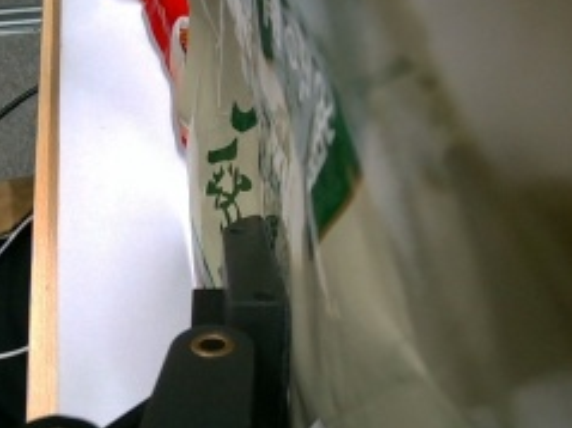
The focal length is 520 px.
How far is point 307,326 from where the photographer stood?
7.7 cm

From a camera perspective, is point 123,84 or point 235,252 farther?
point 123,84

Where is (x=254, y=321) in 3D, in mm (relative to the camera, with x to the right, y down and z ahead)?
(-5, 16, 79)

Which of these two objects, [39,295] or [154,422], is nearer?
[154,422]

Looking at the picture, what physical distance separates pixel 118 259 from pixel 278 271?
14.8 centimetres

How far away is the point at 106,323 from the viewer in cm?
20.3

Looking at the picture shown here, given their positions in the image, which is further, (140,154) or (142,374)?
(140,154)

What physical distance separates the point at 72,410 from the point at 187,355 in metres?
0.149

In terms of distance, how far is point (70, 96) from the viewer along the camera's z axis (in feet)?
0.837

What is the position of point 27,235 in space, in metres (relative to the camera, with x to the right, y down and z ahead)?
(-0.161, 0.013, 0.306)

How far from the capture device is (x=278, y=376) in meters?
0.080

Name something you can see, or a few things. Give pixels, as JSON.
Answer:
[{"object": "packet", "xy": [434, 235]}]

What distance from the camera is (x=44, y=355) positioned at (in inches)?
7.73

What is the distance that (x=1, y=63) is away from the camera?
3.530 feet

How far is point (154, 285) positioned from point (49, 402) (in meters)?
0.060

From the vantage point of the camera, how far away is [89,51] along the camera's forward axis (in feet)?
0.885

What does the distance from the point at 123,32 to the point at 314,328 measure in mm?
251

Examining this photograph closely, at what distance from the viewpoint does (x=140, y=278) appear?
0.701ft
